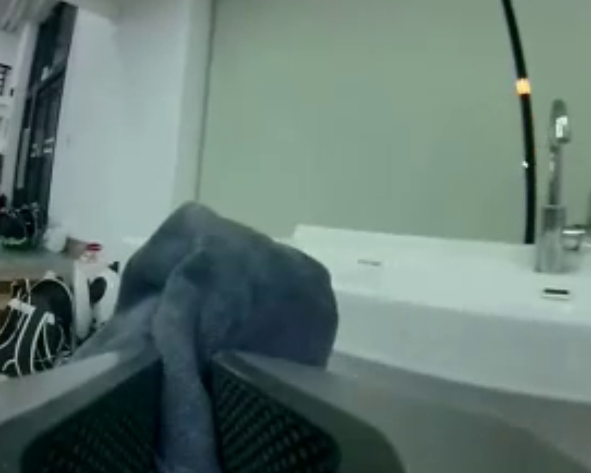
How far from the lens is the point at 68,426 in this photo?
5.6 cm

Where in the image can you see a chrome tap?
[557,199]

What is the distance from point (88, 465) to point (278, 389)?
0.052 m

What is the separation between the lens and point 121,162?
219.9 cm

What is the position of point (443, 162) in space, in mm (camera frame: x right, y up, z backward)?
(595, 276, -1308)

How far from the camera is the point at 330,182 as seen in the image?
1557 mm

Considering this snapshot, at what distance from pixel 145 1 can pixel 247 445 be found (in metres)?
3.065

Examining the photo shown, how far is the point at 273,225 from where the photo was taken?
1.721 meters

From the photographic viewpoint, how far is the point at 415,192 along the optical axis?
4.494 feet

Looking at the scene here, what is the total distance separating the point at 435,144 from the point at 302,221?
2.240 ft

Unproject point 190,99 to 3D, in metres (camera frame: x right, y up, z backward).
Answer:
(-0.634, 0.880, -1.900)

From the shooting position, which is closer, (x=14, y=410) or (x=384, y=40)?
(x=14, y=410)

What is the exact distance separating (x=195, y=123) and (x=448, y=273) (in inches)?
70.63

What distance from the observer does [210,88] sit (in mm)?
1944

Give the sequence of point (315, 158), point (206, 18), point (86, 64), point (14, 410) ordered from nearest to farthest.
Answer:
point (14, 410) → point (315, 158) → point (206, 18) → point (86, 64)

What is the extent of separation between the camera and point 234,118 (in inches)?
72.48

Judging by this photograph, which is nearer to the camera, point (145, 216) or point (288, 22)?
point (288, 22)

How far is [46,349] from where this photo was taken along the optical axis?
3.364 ft
